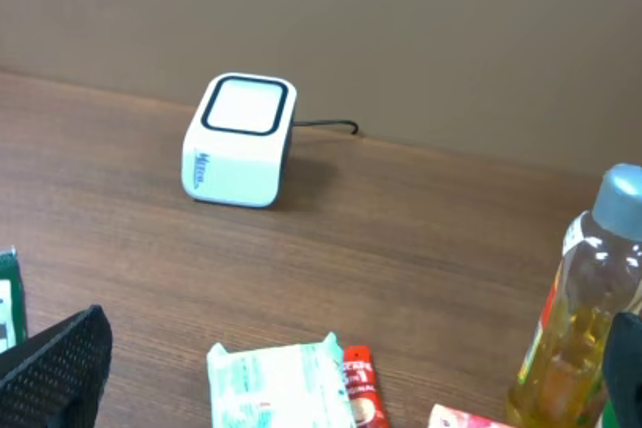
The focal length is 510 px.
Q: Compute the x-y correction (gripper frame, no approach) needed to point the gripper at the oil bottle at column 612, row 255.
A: 4.6 inches to the right, 2.8 inches down
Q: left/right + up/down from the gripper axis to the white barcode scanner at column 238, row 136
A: 4.3 inches to the left, 4.3 inches down
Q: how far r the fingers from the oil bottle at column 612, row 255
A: approximately 7.3 inches
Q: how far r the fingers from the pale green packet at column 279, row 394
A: approximately 7.6 inches
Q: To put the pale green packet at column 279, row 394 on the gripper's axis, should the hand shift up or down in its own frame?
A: down
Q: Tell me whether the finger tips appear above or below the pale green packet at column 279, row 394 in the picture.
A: above
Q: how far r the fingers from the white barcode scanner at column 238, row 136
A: approximately 15.1 inches
